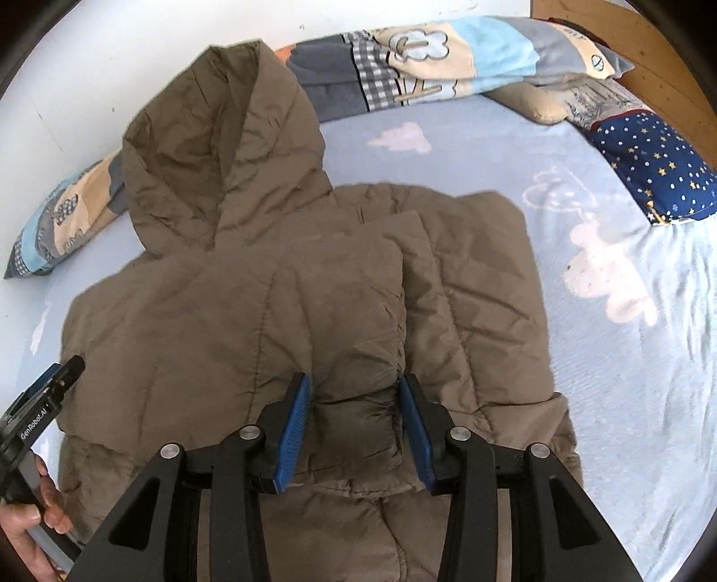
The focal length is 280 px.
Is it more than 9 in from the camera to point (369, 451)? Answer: no
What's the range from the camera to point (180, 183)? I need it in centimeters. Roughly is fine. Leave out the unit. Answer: 28
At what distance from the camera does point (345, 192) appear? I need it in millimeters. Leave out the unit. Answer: 238
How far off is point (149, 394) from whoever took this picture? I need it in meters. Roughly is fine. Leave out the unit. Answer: 0.13
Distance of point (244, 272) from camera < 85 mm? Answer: no
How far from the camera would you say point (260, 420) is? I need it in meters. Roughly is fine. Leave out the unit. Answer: 0.08
